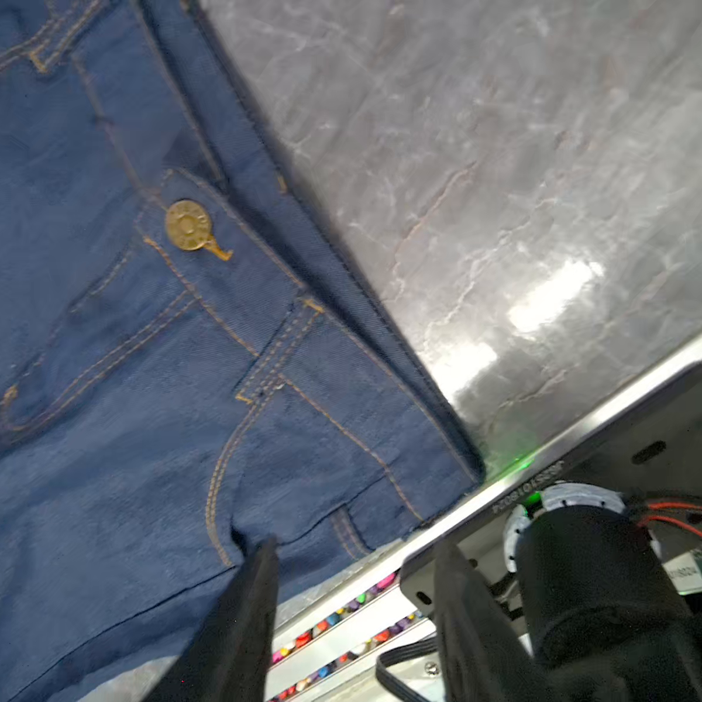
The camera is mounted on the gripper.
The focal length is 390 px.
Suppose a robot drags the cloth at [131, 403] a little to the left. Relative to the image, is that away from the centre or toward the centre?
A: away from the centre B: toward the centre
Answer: A: away from the centre
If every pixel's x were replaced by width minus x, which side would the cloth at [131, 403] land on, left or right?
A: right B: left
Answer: A: right
